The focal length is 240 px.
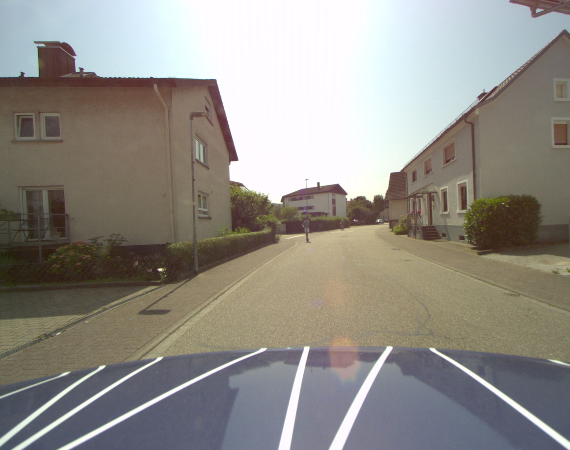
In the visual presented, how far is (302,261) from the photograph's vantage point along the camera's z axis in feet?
33.7

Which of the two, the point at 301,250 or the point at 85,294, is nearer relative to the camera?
the point at 85,294

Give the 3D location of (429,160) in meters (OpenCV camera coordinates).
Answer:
(10.24, -4.53, 16.30)

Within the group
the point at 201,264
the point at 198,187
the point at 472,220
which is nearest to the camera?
the point at 201,264

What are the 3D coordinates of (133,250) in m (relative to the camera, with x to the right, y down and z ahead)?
(-5.62, 0.98, 9.81)

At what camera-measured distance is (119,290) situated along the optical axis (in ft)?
21.2

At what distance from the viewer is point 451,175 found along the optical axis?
12735 millimetres

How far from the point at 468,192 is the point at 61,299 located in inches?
599

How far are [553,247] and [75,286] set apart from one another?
16273 mm

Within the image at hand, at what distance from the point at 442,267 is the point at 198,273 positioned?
794 centimetres

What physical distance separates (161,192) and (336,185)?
192ft

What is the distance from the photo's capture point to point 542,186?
10.0 meters

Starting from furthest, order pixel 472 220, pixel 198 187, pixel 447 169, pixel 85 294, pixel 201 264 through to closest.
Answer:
pixel 447 169, pixel 198 187, pixel 472 220, pixel 201 264, pixel 85 294

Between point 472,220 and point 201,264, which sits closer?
point 201,264

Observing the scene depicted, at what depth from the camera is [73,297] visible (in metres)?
6.30

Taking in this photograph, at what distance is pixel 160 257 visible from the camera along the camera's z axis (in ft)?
32.1

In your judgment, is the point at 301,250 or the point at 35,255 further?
the point at 301,250

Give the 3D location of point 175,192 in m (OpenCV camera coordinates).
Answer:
(-4.14, -1.25, 9.89)

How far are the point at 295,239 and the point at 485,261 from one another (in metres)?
15.8

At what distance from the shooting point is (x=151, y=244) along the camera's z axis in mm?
9840

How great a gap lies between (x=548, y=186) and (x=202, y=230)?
640 inches

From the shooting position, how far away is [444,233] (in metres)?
13.9

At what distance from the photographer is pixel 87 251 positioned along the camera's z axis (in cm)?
771
